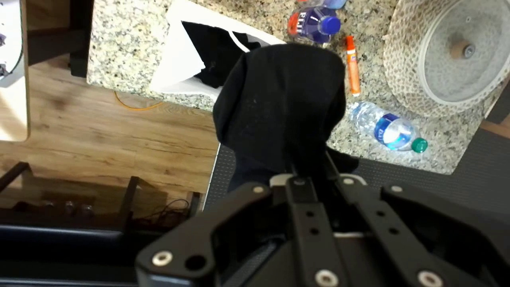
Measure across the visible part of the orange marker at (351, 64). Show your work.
Real size ≈ 12.9 cm
Edge pixels: (348, 36), (356, 96)
Size in the image = √((356 - 348)² + (96 - 36)²) = 61 px
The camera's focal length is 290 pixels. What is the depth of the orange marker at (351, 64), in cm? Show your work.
Depth = focal length × real size / size in the image = 290 × 12.9 / 61 = 61.3 cm
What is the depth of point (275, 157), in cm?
15.2
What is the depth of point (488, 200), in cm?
192.6
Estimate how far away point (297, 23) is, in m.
0.616
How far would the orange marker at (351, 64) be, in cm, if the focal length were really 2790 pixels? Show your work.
Depth = focal length × real size / size in the image = 2790 × 12.9 / 61 = 590.0 cm
